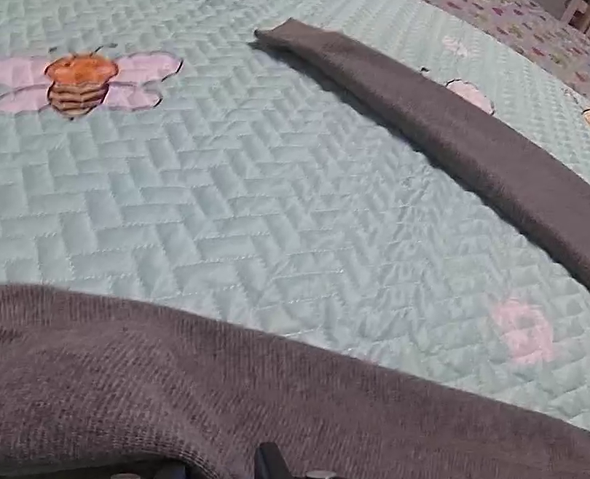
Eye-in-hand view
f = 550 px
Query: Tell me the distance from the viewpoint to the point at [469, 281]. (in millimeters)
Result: About 319 millimeters from the camera.
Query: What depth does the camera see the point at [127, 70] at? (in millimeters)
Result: The point at [127, 70] sits about 370 millimeters away.
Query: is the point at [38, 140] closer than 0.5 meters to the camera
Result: yes
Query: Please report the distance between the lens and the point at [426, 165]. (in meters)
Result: Looks like 0.401 meters.
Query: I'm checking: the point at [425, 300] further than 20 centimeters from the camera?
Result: yes
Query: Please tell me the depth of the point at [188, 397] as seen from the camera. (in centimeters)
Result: Somewhere near 15.9 centimeters.
